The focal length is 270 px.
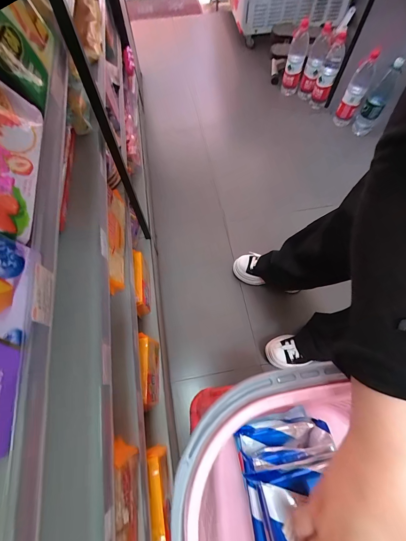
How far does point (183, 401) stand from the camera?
2.829 ft

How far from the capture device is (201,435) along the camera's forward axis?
23.1 cm

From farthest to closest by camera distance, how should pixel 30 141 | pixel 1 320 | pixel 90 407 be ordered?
1. pixel 90 407
2. pixel 30 141
3. pixel 1 320

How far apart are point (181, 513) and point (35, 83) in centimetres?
47.6

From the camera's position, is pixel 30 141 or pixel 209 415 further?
pixel 30 141

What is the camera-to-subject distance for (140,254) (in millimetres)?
816

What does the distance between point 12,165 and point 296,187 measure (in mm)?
2071

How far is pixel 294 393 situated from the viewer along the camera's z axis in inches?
9.49

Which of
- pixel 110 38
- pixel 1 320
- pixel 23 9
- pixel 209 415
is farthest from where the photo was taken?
pixel 110 38

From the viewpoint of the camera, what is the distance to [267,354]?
2.932 feet

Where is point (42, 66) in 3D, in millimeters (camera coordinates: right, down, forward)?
(-210, -265, 350)

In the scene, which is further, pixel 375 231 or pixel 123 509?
pixel 123 509

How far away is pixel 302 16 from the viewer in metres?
1.570

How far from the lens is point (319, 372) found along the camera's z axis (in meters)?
0.250

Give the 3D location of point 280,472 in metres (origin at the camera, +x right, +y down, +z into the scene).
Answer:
(0.083, 0.217, 0.286)

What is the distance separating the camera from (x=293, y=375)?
0.819 feet

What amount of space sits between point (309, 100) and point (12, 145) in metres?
1.656

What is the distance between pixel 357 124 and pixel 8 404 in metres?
1.730

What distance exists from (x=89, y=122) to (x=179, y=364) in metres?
0.745

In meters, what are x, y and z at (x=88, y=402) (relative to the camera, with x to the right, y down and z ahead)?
(-0.230, 0.264, 0.538)

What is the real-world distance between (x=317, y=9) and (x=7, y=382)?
221.0 cm

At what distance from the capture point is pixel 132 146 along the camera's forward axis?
41.17 inches

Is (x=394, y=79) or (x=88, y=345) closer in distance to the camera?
(x=88, y=345)
